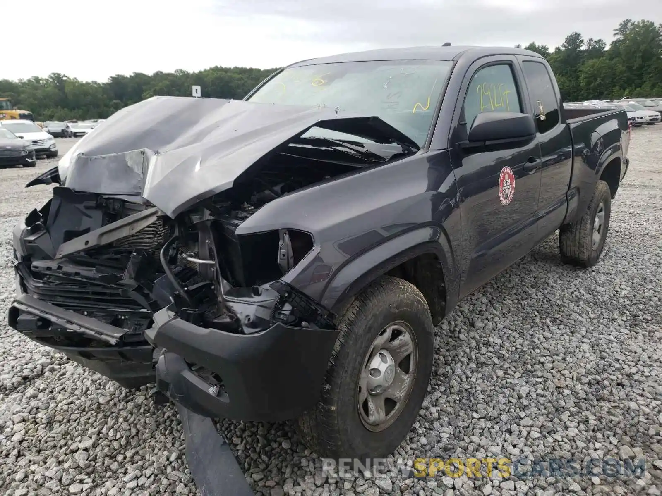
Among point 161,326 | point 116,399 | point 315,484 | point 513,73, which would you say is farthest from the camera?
point 513,73

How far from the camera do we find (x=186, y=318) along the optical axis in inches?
68.2

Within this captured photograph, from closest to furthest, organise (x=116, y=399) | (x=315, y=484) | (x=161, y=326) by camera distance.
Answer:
(x=161, y=326)
(x=315, y=484)
(x=116, y=399)

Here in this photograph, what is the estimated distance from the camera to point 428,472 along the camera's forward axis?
2.15 metres

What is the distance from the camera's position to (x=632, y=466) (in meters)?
2.15

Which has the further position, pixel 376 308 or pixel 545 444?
pixel 545 444

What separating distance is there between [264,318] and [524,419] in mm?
1662

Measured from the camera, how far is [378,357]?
6.77 ft

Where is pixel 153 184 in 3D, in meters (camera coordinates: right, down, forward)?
(-0.75, -0.27, 1.98)

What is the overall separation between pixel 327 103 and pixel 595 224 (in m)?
3.13

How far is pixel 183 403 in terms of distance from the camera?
182cm

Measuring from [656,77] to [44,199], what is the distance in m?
59.4

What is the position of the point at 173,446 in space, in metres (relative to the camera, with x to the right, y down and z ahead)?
(-0.78, 0.98, 2.32)

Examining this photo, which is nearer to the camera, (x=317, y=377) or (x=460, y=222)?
(x=317, y=377)

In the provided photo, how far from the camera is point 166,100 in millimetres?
2809

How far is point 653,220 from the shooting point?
6.46m

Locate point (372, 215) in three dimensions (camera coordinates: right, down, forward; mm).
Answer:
(169, -134, 1914)

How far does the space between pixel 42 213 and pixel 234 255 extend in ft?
4.98

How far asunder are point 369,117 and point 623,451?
1979mm

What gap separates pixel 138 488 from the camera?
2.09m

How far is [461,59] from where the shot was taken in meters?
2.79

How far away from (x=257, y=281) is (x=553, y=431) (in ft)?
5.65
